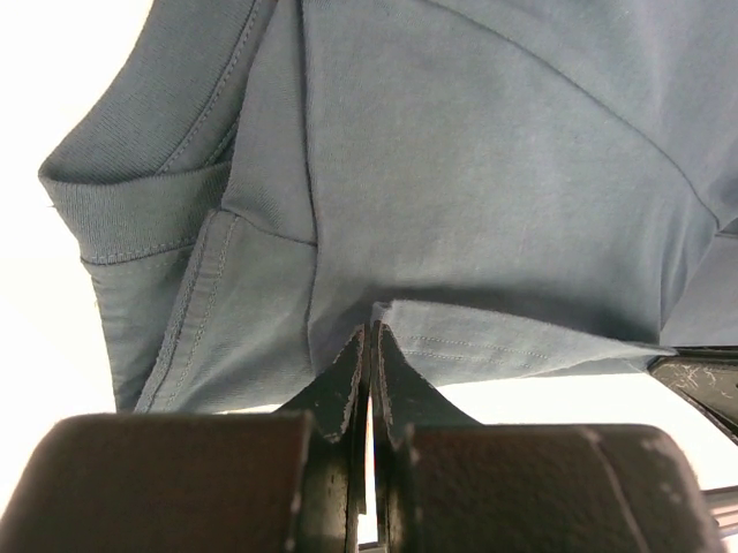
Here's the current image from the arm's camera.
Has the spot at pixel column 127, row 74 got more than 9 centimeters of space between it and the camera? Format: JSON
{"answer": true}
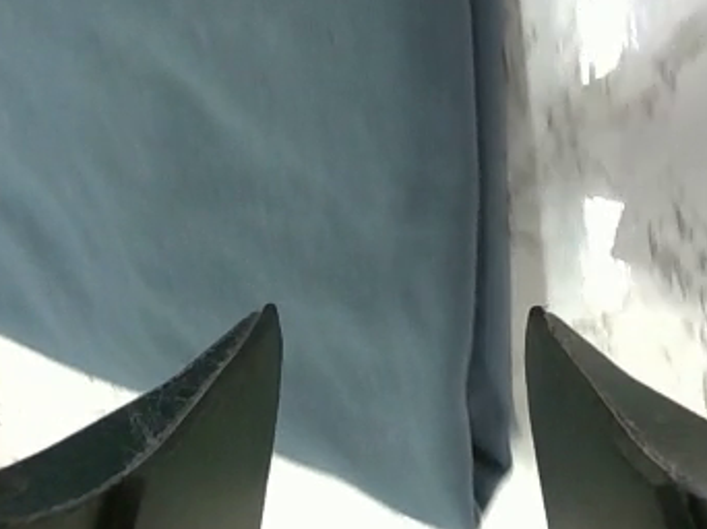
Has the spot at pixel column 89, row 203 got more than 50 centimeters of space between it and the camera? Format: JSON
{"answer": false}
